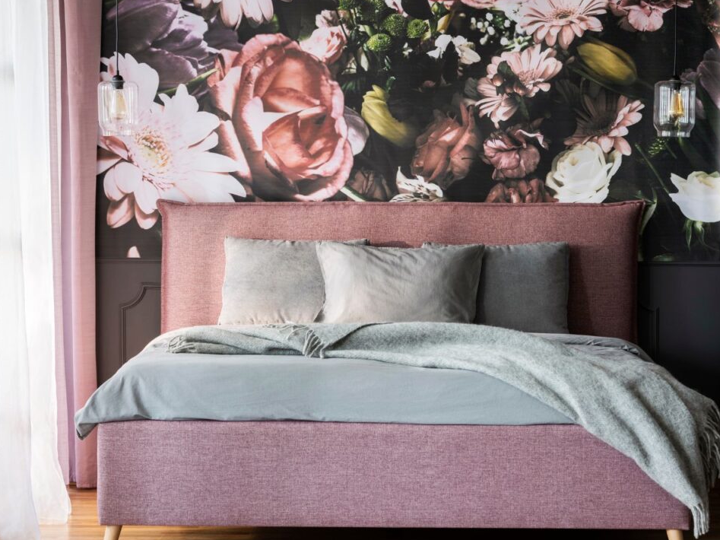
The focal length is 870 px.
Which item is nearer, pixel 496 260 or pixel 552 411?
pixel 552 411

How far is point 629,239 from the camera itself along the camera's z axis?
389 cm

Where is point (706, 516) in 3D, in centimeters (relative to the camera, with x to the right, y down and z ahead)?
(103, 74, 256)

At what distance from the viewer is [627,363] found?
283 centimetres

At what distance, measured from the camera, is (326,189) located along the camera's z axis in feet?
13.3

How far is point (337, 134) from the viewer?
402 centimetres

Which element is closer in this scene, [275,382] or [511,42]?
[275,382]

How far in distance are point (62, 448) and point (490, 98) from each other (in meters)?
2.43

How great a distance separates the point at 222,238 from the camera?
396cm

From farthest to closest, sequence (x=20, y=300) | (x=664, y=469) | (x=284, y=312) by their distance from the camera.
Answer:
(x=284, y=312), (x=20, y=300), (x=664, y=469)

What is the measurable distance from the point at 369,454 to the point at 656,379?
3.06ft

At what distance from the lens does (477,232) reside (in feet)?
12.9

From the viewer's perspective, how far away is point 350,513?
273cm

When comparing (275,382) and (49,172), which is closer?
(275,382)

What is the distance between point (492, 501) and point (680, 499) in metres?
0.56

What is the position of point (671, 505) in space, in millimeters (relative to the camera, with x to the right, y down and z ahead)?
(959, 724, 2649)

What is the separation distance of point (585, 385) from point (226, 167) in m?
2.07

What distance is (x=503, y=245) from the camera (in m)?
3.85

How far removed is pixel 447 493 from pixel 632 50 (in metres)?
2.32

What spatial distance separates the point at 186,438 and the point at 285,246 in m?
1.28

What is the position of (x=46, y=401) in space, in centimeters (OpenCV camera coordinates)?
(-123, 52, 346)

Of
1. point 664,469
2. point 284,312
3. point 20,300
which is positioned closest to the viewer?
point 664,469

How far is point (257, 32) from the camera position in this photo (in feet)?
13.1
